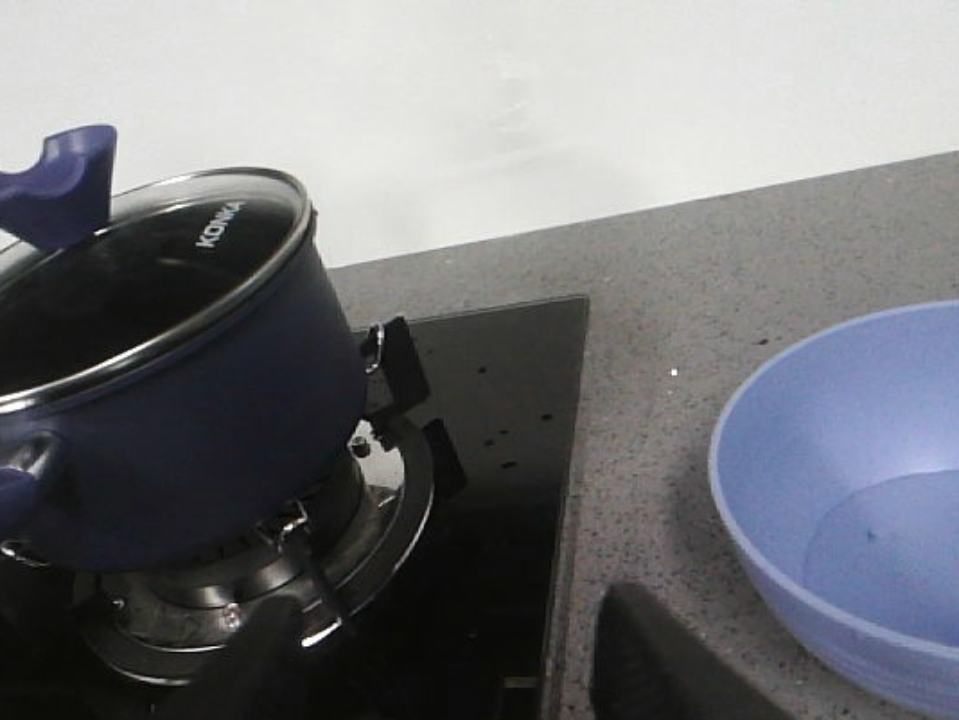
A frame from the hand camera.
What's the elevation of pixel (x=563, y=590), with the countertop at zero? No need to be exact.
~0.00 m
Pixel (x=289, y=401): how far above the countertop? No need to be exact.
~0.11 m
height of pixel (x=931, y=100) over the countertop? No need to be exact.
~0.03 m
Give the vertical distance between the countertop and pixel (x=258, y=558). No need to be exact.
~0.04 m
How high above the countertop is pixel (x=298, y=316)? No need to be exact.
~0.13 m
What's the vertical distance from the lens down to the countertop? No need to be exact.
~0.27 m
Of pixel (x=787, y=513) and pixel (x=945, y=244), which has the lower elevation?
pixel (x=945, y=244)
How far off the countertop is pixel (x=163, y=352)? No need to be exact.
~0.15 m
